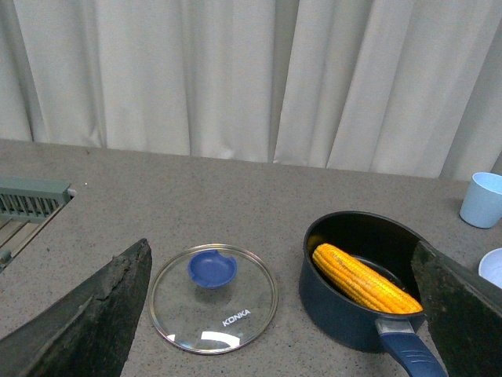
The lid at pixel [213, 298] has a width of 6.7 inches.
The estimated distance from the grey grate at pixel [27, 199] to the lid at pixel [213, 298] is 18.0 inches.
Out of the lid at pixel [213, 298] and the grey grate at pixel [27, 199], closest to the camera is the lid.
